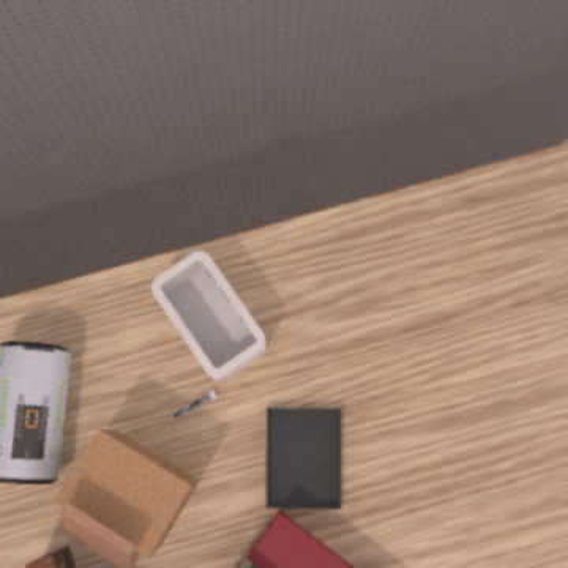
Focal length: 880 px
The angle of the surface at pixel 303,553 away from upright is 90 deg.
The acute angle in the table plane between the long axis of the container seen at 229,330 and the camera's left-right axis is 55 deg.
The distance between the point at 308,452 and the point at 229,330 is 13.4 cm.
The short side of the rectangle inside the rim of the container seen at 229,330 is 4.5 cm.
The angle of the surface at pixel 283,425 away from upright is 90 deg.
